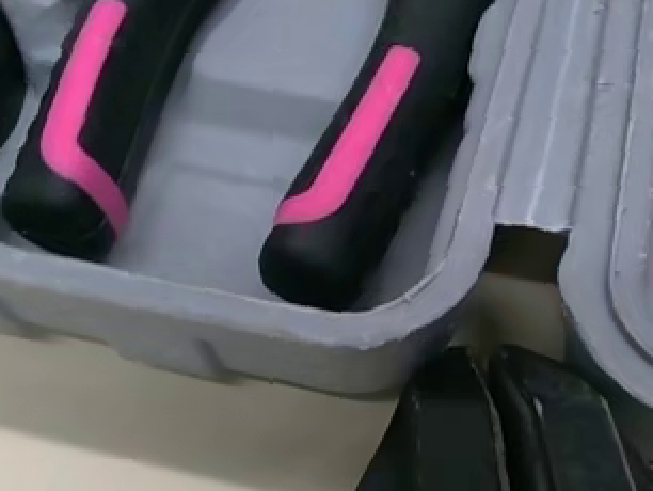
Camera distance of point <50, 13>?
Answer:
Around 4.7 in.
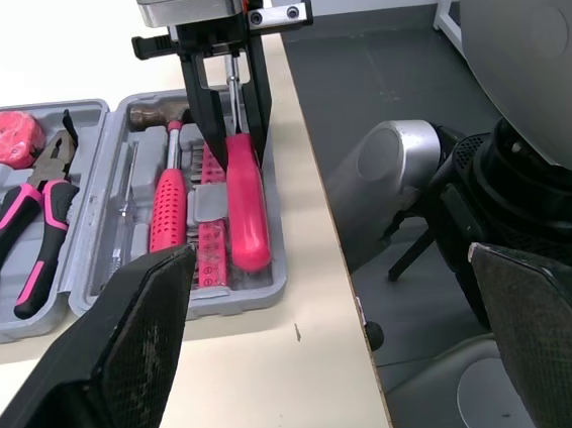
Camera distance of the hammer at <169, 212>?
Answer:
Around 9.9 in.
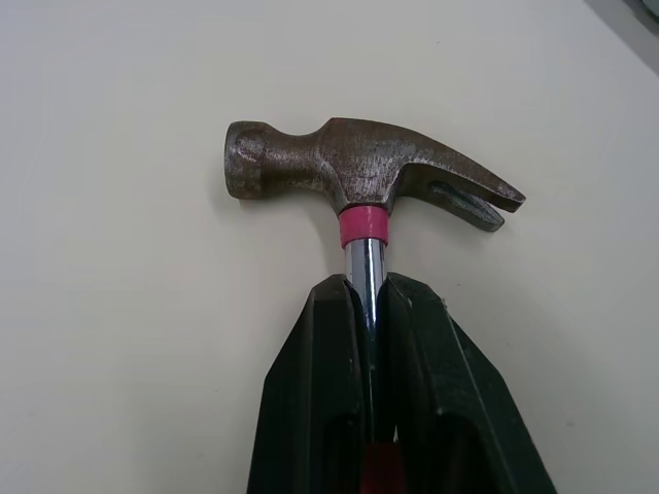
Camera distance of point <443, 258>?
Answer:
Around 4.2 in.
